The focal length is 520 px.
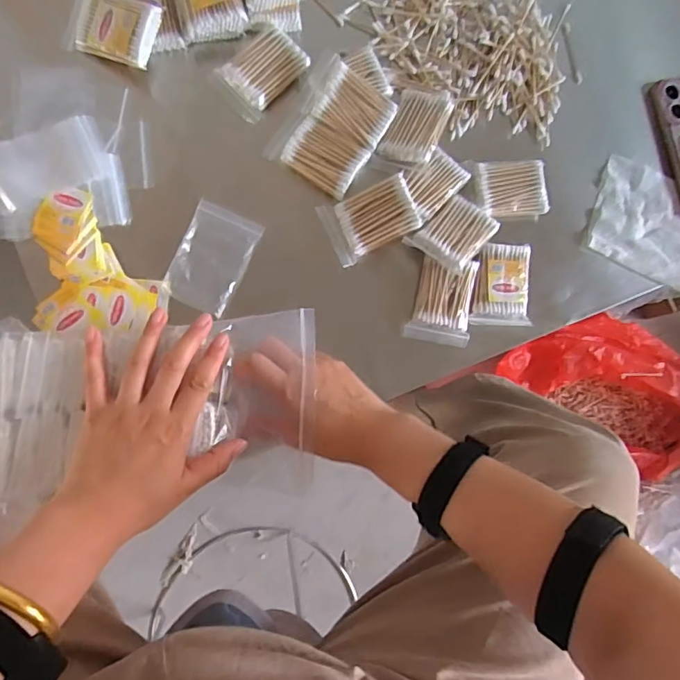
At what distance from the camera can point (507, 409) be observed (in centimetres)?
64.0

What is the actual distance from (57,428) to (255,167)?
11.81 inches

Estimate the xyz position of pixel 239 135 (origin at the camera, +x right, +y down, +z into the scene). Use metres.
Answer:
(-0.100, -0.202, 0.517)

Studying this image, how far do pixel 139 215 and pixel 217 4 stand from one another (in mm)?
211

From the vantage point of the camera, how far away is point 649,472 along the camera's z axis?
37.46 inches

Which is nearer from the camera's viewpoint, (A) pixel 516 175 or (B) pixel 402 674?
(B) pixel 402 674

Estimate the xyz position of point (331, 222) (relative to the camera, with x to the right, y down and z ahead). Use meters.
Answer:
(-0.009, -0.116, 0.517)

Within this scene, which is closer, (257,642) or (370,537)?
(257,642)

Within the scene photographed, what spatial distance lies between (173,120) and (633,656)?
54.1 centimetres

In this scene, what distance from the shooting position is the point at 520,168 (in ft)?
1.782

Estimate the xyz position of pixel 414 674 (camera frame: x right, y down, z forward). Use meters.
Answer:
(0.058, 0.260, 0.405)

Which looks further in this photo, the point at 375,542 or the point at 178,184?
the point at 375,542

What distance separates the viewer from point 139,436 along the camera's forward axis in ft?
1.267

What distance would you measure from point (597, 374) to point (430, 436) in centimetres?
68.8

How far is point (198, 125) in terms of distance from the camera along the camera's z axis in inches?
19.87

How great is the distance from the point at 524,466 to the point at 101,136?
517 millimetres

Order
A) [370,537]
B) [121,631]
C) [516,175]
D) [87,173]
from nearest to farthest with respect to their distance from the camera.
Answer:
1. [121,631]
2. [87,173]
3. [516,175]
4. [370,537]

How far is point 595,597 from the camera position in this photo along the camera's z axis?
288 millimetres

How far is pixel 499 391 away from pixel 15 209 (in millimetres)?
612

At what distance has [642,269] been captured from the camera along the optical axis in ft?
1.861

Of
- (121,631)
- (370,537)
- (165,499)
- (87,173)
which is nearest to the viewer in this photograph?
(165,499)

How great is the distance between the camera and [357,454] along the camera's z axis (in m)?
0.420

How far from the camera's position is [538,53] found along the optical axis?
1.829 feet
